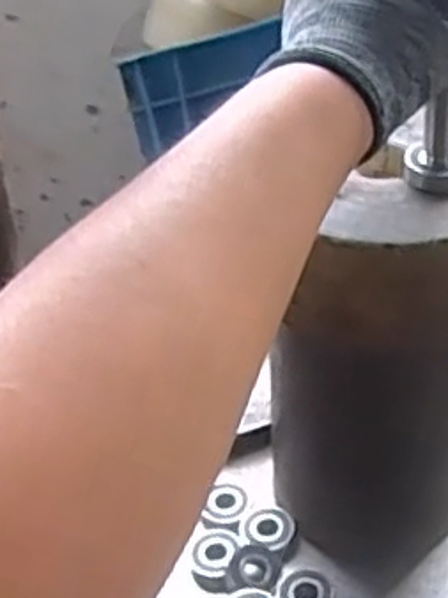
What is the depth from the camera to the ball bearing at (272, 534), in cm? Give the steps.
Edges: (241, 524), (294, 552)
Actual size across the view ~ 3.8 cm
Size in the image = sqrt((294 - 241)**2 + (552 - 524)**2) = 60 px
Focal length ~ 1020 px
Distance from the camera = focal length * actual size / size in the image = 1020 * 3.8 / 60 = 64.6 cm
